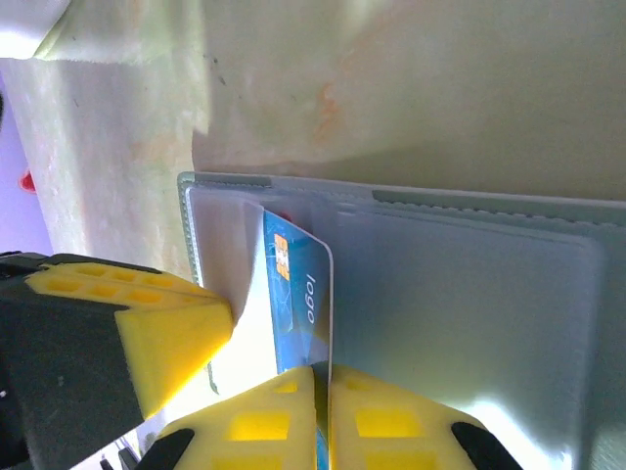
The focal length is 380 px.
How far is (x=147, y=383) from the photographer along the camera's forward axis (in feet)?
0.37

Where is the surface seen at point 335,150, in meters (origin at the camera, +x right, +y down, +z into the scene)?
(0.005, -0.022, 0.098)

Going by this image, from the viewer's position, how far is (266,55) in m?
0.11

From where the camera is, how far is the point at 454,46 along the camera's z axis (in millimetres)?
70

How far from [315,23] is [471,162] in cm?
5.2

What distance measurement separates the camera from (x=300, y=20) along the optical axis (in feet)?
0.31

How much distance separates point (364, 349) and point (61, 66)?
0.29m

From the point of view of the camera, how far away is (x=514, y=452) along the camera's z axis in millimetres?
78

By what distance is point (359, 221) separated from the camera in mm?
95

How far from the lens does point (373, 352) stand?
0.10 m

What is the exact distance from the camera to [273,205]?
11.8cm

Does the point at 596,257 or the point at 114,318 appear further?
the point at 114,318

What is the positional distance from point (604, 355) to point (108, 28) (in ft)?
0.76

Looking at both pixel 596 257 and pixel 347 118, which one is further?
pixel 347 118

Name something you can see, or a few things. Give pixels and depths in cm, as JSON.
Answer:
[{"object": "card holder", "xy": [460, 294], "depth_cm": 7.9}]

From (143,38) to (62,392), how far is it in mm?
141

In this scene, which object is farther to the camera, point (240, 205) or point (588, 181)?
point (240, 205)

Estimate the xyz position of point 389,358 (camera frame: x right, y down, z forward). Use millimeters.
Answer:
(19, 32, 99)
